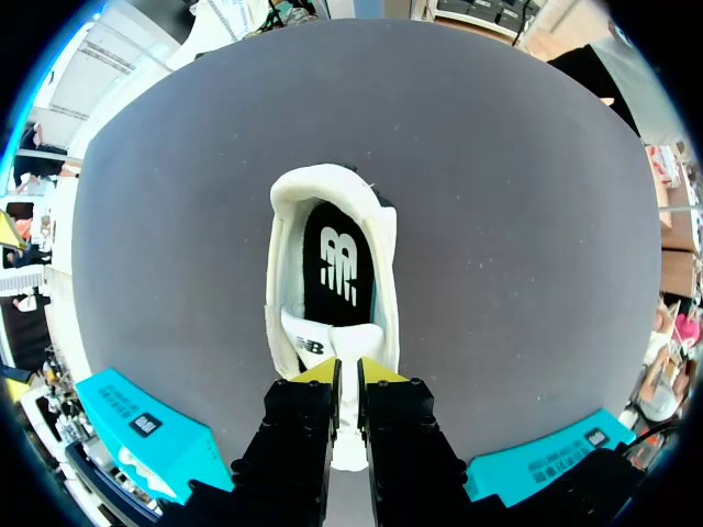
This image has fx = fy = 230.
- Please tell me the depth of the flat black insole seen at column 338, row 258 as seen from the camera. I need it in m. Just the number.
= 0.177
- I want to know how far the spot at column 272, row 119 is from the camera. I need it in m. Just the number.
= 0.216
- Estimate the extra distance from the camera to the spot at column 196, row 321 compared with the spot at column 473, row 354. I need it in m. Just the number.
= 0.032
- Camera-to-spot at column 227, row 400 range (m)? Just the number.
= 0.247
- What is the direct line distance between the flat black insole seen at column 338, row 258 and the spot at column 214, row 292 (m)? Just the number.
= 0.164
